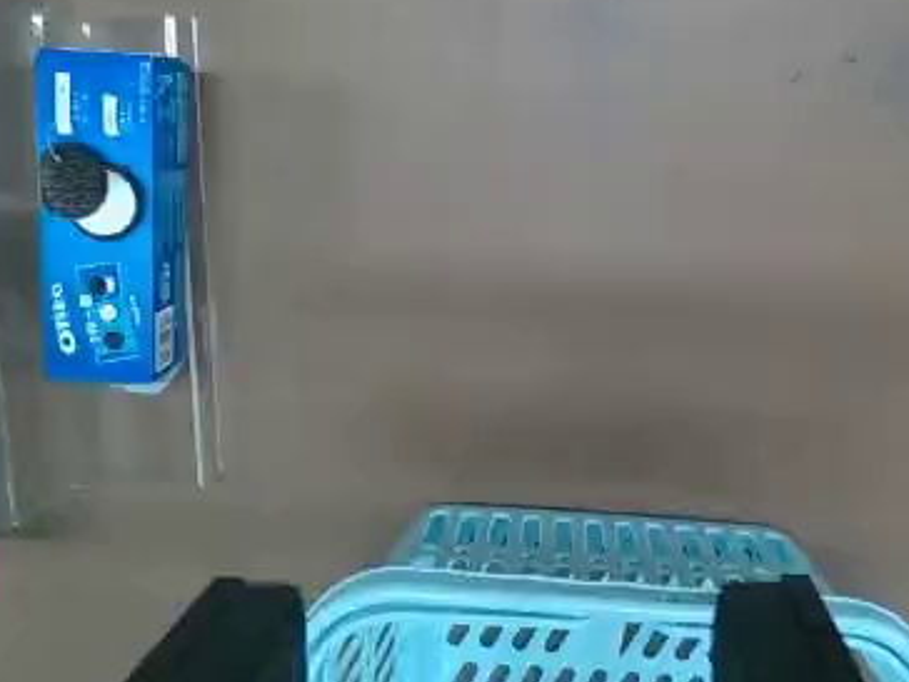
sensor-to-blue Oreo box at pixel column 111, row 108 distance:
494 mm
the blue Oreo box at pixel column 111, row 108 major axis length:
174 mm
